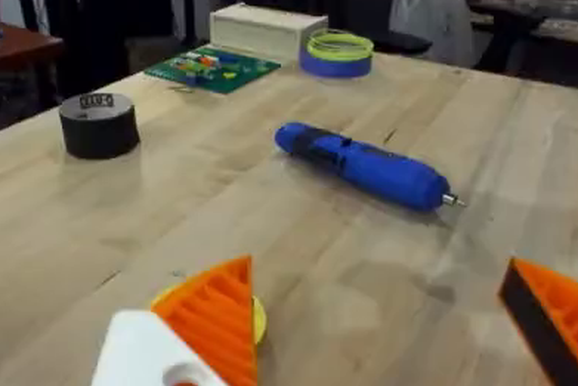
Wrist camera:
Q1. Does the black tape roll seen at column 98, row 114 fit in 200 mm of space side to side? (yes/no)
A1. yes

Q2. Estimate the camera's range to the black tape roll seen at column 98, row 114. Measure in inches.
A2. 24.1 in

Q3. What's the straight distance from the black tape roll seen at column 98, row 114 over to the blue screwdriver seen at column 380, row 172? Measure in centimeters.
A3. 32.1 cm

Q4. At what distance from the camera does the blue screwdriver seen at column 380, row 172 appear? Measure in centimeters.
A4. 53.8 cm

